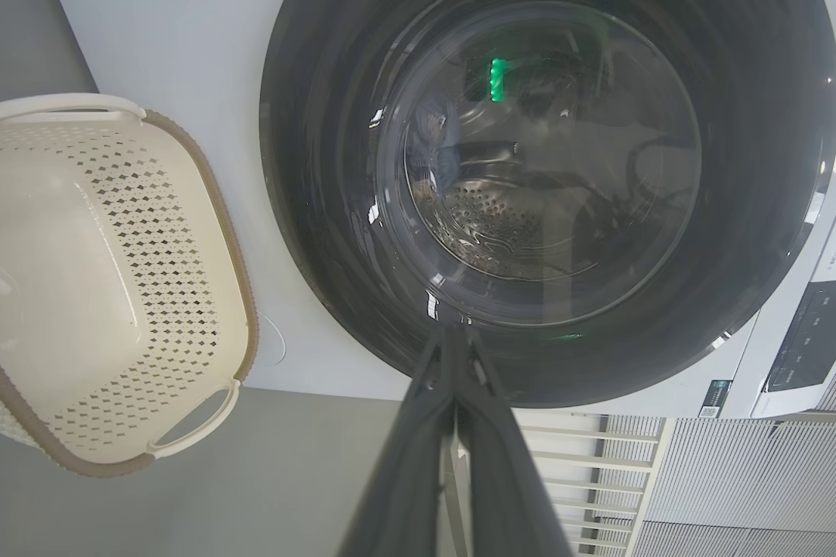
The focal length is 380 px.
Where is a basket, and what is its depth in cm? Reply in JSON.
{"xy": [115, 329], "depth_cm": 41.8}
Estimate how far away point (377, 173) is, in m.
0.358
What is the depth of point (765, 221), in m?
0.302
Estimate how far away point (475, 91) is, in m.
0.340
